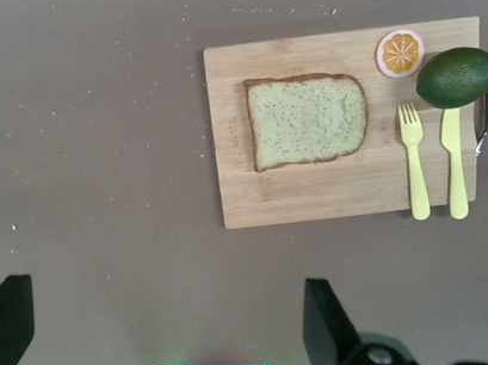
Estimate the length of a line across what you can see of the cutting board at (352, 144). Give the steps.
Physical size: about 23.6 cm
Edges: (340, 32), (360, 214)
Size in the image = sqrt((360 - 340)^2 + (214 - 32)^2) = 183 px
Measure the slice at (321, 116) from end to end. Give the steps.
Physical size: about 13.8 cm
Edges: (251, 126), (366, 111)
Size in the image = sqrt((366 - 251)^2 + (126 - 111)^2) = 116 px
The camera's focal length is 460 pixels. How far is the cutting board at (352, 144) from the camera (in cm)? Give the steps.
Depth = focal length * physical size / size in the image = 460 * 23.6 / 183 = 59.3 cm
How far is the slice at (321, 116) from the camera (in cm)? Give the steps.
Depth = focal length * physical size / size in the image = 460 * 13.8 / 116 = 54.7 cm
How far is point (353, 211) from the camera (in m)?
0.602
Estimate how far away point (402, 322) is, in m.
0.657
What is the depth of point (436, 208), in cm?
61.3
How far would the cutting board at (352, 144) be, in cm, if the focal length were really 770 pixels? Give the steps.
Depth = focal length * physical size / size in the image = 770 * 23.6 / 183 = 99.3 cm
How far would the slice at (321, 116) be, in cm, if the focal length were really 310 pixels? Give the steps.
Depth = focal length * physical size / size in the image = 310 * 13.8 / 116 = 36.9 cm
